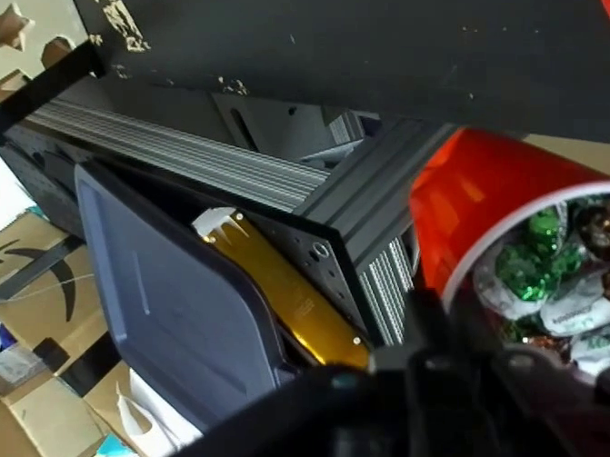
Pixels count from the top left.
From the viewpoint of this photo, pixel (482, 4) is 36.5 cm away.
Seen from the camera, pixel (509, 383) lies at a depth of 12.0 cm.
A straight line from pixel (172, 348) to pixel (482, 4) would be 55.5 cm long.
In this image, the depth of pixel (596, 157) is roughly 39.8 cm.
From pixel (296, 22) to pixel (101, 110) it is 42.3 cm.
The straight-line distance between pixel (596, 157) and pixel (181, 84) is 42.4 cm.
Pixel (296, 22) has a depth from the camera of 48.4 cm.
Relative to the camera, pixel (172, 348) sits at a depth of 78.4 cm.
